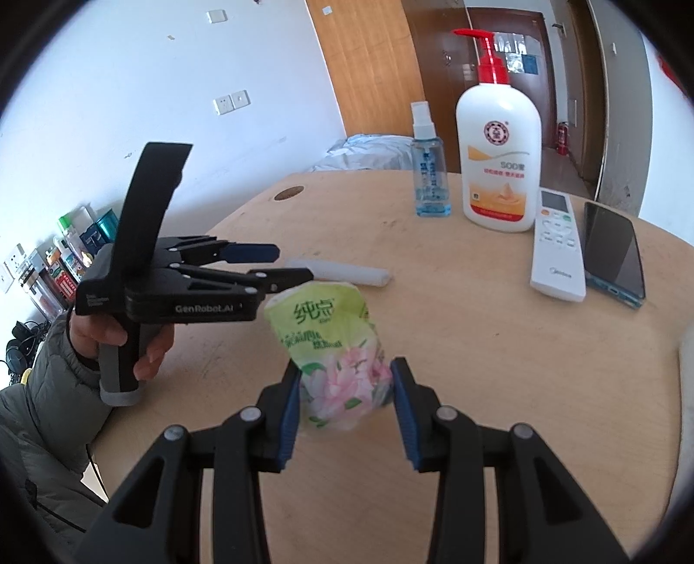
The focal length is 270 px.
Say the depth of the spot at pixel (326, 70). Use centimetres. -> 121.6 centimetres
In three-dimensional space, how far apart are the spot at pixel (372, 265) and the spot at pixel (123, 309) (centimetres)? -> 20.5 centimetres
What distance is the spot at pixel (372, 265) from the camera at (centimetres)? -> 24.3 centimetres
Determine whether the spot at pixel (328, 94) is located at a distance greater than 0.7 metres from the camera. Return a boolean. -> True
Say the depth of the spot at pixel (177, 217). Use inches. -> 35.3 inches
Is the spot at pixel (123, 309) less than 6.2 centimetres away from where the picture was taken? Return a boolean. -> False
